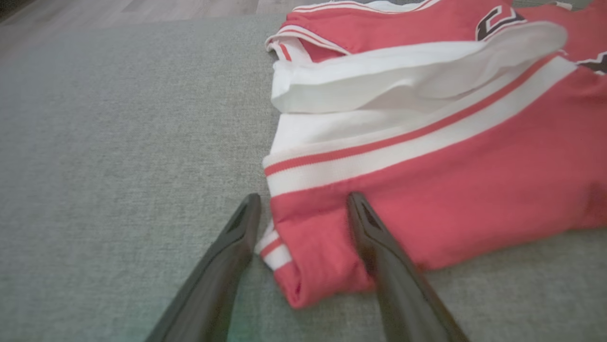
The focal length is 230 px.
So which is further, pixel (416, 240) or pixel (367, 116)?
Answer:
pixel (367, 116)
How far is pixel (116, 329) from me, looking through this camera (millimetres)? No need to be exact. Digits only.
Answer:
79
What's the camera's distance to pixel (258, 263) (millimetres)? No need to be exact. Digits only.
Answer:
91
Which of the two, pixel (216, 154) or pixel (367, 262), is further from the camera?
Answer:
pixel (216, 154)
What is the depth value of pixel (215, 181) (millimetres)? No need to be exact. Digits only.
Answer:
108
